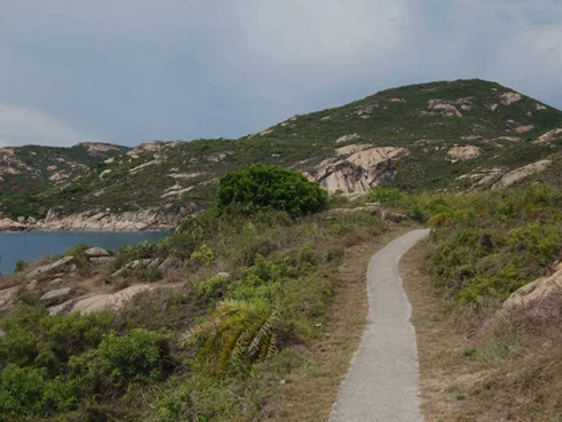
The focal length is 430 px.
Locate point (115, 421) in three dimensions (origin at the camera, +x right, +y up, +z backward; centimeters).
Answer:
(-281, -356, -716)

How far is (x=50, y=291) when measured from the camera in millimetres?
16406

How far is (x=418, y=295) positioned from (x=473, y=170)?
48.9m

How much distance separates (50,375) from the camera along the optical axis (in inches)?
363

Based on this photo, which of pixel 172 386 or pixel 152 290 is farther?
pixel 152 290

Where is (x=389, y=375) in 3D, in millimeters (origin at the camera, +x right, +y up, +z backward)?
(1506, -2312, -6149)

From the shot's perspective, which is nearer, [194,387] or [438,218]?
[194,387]

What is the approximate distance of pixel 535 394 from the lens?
4.39 m

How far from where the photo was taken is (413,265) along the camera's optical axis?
14480 millimetres

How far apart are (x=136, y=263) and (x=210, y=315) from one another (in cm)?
851

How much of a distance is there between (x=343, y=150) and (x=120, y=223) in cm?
4056

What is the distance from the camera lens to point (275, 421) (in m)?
5.20

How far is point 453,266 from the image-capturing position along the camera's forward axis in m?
11.2

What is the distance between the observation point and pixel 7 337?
32.9 ft

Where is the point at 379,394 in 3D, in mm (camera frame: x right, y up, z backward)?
(1246, -2331, -5562)

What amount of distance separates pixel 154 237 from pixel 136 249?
44.8 meters

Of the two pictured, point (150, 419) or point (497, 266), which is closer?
point (150, 419)

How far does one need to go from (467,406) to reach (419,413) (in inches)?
20.2

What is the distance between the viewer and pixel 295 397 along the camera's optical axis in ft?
18.9

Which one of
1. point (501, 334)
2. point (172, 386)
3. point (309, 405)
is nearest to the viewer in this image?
point (309, 405)

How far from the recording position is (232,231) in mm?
21411

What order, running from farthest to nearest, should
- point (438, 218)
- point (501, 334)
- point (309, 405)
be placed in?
1. point (438, 218)
2. point (501, 334)
3. point (309, 405)

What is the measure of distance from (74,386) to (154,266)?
911 cm
